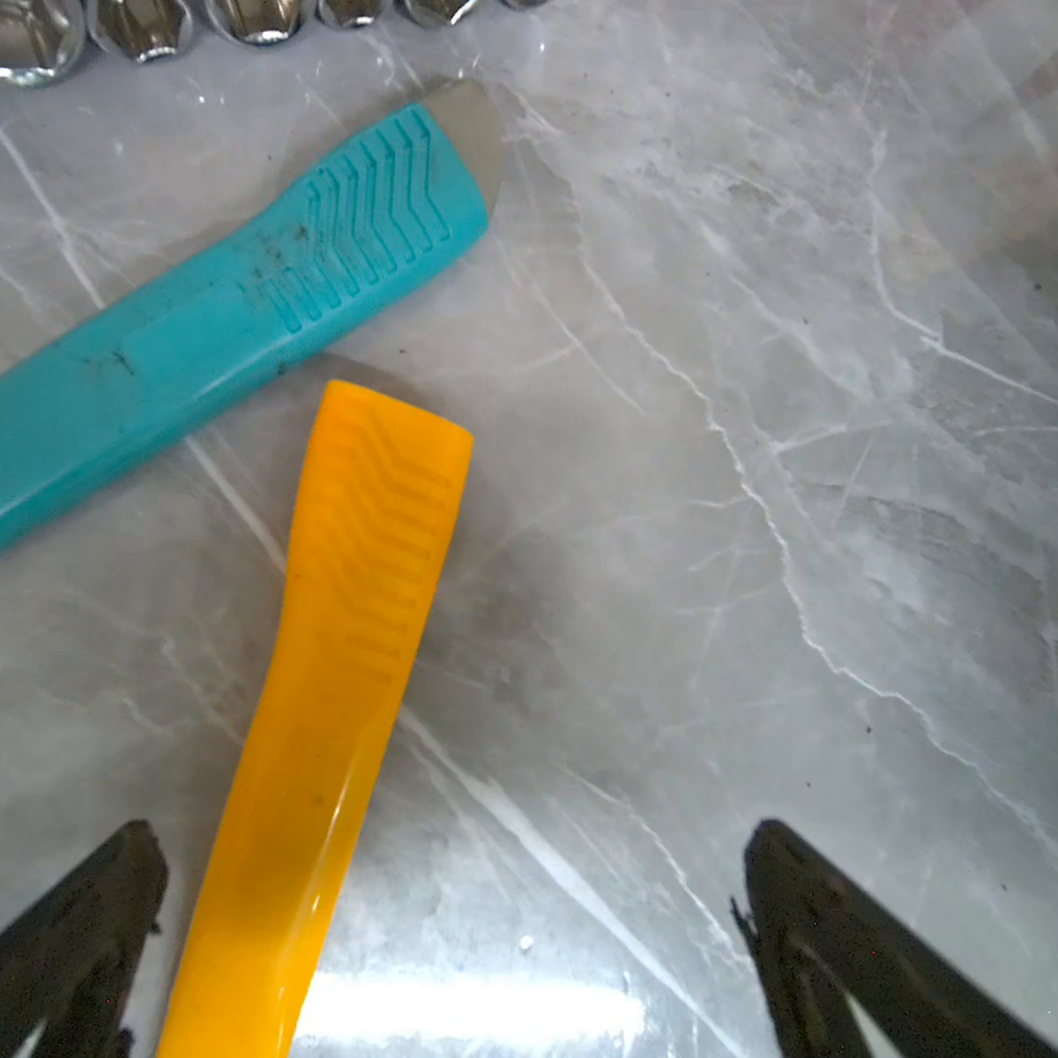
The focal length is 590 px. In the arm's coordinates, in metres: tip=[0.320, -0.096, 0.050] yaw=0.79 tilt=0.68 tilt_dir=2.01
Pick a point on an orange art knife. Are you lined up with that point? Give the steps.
Orange art knife: pixel (340, 642)
Spot straight below the gripper: (404, 794)
Offset right in the picture ≈ -0.017 m
Offset up in the picture ≈ 0.031 m
Picture right, in the arm's axes = (cos(yaw), sin(yaw)) = (cos(0.79), sin(0.79)) = (0.704, 0.710)
Picture up, in the arm's axes = (-sin(yaw), cos(yaw)) = (-0.710, 0.704)
Move = offset right × picture right + offset up × picture up = -0.017 × (0.704, 0.710) + 0.031 × (-0.710, 0.704) = (-0.034, 0.010) m
Goal = tip + move = (0.320, -0.096) + (-0.034, 0.010) = (0.286, -0.086) m
Length of the move = √((-0.034)² + 0.010²) = 0.035 m
Lined up (within 0.02 m)? 0.035 ≥ 0.02, so no
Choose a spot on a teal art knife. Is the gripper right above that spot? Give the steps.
Teal art knife: pixel (158, 366)
Spot straight below the gripper: (404, 794)
Offset right in the picture ≈ -0.053 m
Offset up in the picture ≈ 0.082 m
Picture right, in the arm's axes = (cos(yaw), sin(yaw)) = (cos(0.79), sin(0.79)) = (0.704, 0.710)
Picture up, in the arm's axes = (-sin(yaw), cos(yaw)) = (-0.710, 0.704)
Move = offset right × picture right + offset up × picture up = -0.053 × (0.704, 0.710) + 0.082 × (-0.710, 0.704) = (-0.096, 0.020) m
Goal = tip + move = (0.320, -0.096) + (-0.096, 0.020) = (0.224, -0.076) m
Length of the move = √((-0.096)² + 0.020²) = 0.098 m
Lined up (within 0.02 m)? 0.098 ≥ 0.02, so no
